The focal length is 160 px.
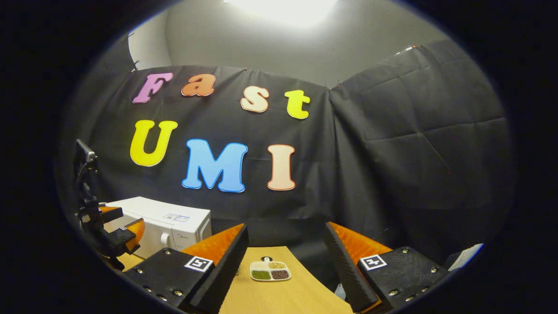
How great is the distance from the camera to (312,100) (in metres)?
1.087

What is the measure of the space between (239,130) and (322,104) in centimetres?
67.4

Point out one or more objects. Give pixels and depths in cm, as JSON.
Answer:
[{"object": "food tray", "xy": [270, 271], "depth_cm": 43.4}]

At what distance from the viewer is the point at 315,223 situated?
84.9 centimetres

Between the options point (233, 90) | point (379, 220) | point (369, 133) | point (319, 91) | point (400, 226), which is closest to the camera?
point (400, 226)

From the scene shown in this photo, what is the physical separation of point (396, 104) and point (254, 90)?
897 millimetres

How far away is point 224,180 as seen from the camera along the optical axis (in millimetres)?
782

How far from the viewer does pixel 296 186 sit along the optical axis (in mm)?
900

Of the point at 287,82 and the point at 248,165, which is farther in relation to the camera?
the point at 287,82

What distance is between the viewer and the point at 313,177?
931 mm

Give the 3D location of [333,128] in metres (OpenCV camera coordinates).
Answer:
(0.386, -0.238, 1.014)

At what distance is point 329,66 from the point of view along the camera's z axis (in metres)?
1.466

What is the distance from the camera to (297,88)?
3.553ft

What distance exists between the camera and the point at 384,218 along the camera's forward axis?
22.67 inches

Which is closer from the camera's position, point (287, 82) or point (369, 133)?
point (369, 133)

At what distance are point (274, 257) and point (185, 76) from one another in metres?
1.381

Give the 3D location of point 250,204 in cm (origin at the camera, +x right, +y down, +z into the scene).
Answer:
(-16.4, 30.1, 79.6)

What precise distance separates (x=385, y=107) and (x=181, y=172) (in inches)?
46.65
